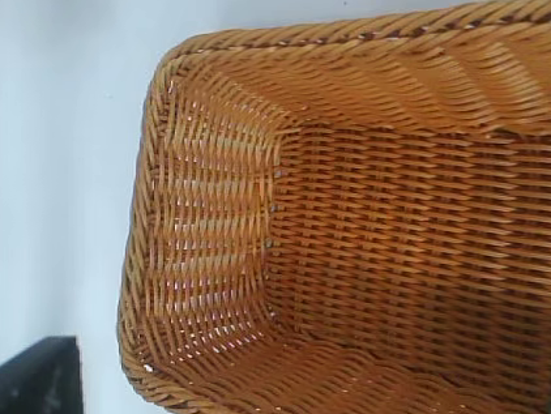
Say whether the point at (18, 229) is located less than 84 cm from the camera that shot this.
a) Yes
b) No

a

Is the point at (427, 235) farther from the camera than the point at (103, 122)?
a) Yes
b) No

b

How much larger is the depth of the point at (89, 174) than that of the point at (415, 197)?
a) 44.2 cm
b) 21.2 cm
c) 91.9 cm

b

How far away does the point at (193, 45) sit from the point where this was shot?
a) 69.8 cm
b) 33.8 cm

b

